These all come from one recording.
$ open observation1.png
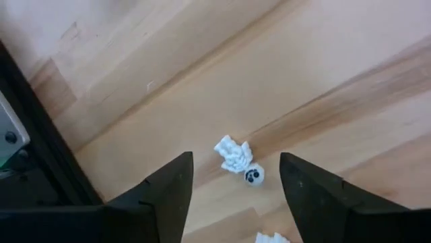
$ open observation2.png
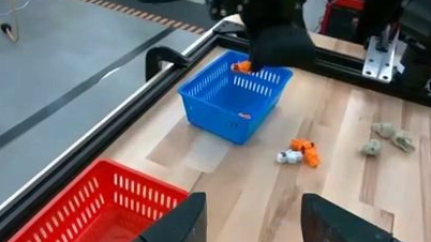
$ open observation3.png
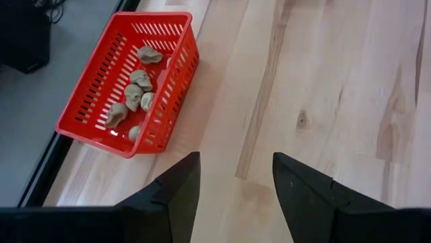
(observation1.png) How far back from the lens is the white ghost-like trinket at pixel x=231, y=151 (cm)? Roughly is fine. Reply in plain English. Close to 14 centimeters.
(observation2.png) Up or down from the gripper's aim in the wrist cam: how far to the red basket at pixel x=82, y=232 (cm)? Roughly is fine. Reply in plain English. Moving 14 centimeters down aligns it.
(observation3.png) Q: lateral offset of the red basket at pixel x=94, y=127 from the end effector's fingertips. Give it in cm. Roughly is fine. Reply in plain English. Roughly 16 centimeters left.
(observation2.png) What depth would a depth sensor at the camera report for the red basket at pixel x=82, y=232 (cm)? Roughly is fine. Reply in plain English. About 35 centimeters from the camera.
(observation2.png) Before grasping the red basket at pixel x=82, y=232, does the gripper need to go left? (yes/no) Yes
